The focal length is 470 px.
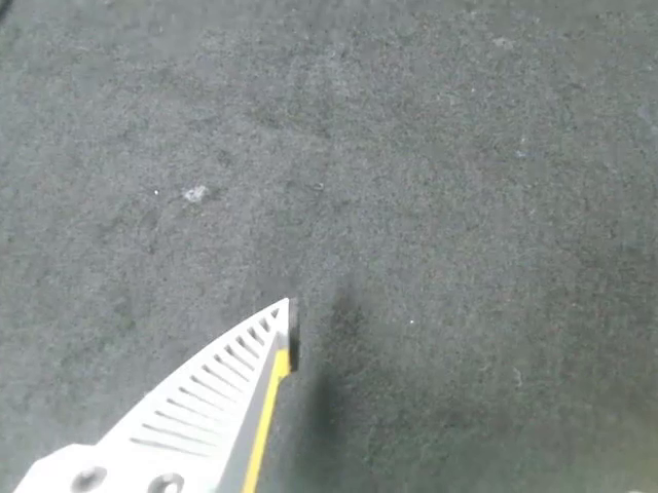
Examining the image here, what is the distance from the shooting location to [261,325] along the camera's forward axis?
11.6 centimetres

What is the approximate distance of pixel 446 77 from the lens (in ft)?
0.561

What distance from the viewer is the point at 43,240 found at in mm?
156

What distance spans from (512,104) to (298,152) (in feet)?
0.256

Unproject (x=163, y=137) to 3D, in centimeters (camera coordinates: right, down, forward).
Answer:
(-5.5, -3.7, 16.7)

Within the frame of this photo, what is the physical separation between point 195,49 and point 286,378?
0.414 ft

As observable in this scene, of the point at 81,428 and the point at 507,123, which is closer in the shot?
the point at 81,428

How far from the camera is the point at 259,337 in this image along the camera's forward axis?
0.363 feet

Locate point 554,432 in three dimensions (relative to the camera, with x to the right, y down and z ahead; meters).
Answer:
(0.067, 0.054, 0.133)

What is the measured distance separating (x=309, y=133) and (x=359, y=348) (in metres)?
0.077

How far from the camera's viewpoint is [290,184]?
160mm

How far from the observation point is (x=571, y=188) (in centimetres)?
15.6

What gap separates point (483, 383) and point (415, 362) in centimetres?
2.0

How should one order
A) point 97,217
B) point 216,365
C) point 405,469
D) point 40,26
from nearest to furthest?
point 216,365 → point 405,469 → point 97,217 → point 40,26

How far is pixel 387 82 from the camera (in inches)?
6.74

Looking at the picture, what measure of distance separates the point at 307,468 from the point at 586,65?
0.549 feet

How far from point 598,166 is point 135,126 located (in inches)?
6.36

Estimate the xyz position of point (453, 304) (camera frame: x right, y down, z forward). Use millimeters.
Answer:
(42, 20, 145)

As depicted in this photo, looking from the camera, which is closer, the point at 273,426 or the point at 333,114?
the point at 273,426

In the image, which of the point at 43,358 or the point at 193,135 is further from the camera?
the point at 193,135

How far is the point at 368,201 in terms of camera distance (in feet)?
0.514

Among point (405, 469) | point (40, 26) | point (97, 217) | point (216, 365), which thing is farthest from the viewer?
point (40, 26)

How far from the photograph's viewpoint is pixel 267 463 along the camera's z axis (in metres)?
0.133
